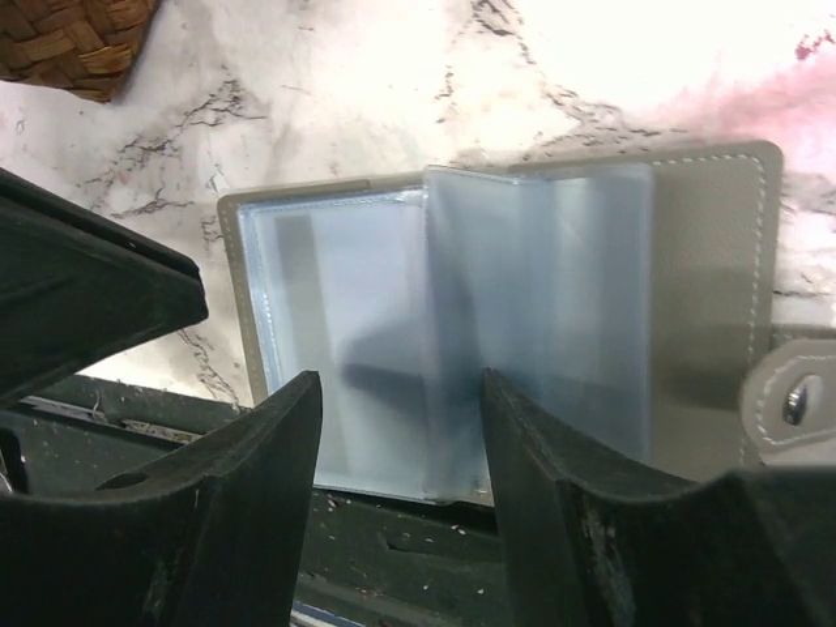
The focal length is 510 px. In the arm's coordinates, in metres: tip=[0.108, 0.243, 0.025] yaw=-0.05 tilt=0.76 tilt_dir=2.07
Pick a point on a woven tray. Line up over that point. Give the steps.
Woven tray: pixel (76, 46)
Where the gripper would land: (409, 378)
Error right in the image ≈ -0.107 m
Error up in the image ≈ 0.101 m
Image right, in the arm's axes = (cos(yaw), sin(yaw)) = (cos(-0.05), sin(-0.05)) = (0.999, -0.050)
Image up, in the arm's axes = (-sin(yaw), cos(yaw)) = (0.050, 0.999)
Move = error right × image right + error up × image up = -0.107 × (0.999, -0.050) + 0.101 × (0.050, 0.999) = (-0.102, 0.106) m
Target = tip + move = (0.108, 0.243) + (-0.102, 0.106) = (0.006, 0.349) m
Length of the move = √((-0.102)² + 0.106²) = 0.147 m
Lined up already (within 0.02 m)? 0.147 ≥ 0.02, so no
